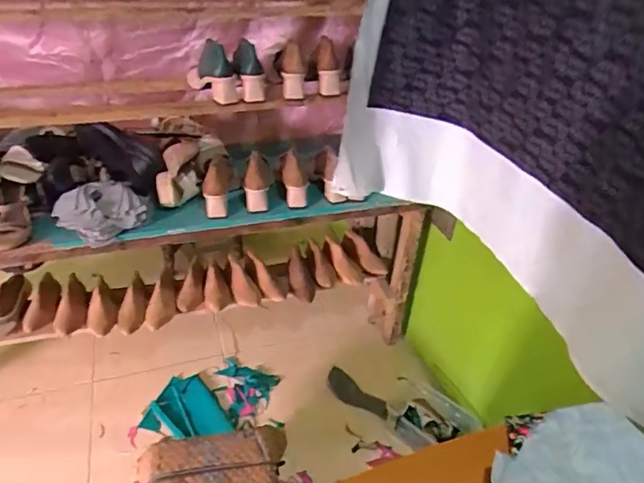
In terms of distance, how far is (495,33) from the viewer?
43.03 inches

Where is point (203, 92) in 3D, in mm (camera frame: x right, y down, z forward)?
(-307, -385, 1287)

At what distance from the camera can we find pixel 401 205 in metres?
1.367

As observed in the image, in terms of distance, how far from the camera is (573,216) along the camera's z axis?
1.096 m

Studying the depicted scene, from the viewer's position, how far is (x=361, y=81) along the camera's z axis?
1247 mm

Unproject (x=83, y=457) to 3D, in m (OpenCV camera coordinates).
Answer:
(-0.666, 0.603, 1.387)

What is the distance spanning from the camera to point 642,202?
77.5 cm

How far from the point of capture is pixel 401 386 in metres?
1.609

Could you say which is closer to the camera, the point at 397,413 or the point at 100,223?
the point at 100,223

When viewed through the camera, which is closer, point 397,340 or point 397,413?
point 397,413

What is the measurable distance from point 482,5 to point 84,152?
106.5cm

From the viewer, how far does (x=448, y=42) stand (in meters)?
1.222

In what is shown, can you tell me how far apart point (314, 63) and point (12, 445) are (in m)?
1.384

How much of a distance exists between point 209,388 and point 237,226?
2.027 ft

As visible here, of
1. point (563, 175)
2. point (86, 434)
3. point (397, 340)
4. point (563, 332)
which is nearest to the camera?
point (563, 175)

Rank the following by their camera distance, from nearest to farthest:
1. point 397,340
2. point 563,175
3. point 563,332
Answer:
1. point 563,175
2. point 563,332
3. point 397,340

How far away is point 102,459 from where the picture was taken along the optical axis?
137.7cm

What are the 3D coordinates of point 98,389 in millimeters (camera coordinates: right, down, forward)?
(-692, 458, 1539)

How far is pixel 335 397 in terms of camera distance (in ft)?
5.054

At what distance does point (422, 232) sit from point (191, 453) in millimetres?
854

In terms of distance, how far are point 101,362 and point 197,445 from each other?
2.573 ft

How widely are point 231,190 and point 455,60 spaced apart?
67.6 cm

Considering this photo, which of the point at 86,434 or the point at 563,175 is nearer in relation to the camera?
the point at 563,175
